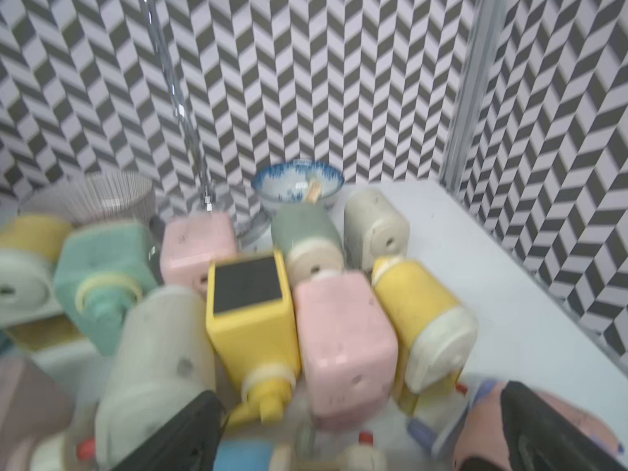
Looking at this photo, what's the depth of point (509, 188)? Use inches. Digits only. 17
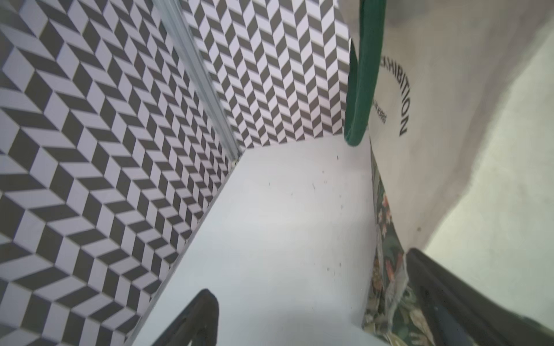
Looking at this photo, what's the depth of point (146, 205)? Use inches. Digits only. 13
